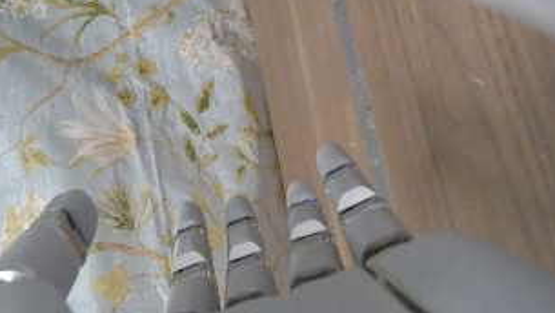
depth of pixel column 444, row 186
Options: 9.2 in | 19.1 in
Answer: 9.2 in
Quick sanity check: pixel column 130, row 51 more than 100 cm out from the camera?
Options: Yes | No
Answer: No
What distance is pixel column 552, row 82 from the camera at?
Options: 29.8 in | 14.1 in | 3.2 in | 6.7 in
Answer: 6.7 in
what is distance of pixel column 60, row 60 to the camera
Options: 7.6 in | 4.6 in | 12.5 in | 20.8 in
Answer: 20.8 in
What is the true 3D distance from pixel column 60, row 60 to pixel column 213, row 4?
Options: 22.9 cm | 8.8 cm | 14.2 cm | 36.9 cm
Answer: 22.9 cm
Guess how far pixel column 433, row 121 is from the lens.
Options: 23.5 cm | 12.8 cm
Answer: 23.5 cm
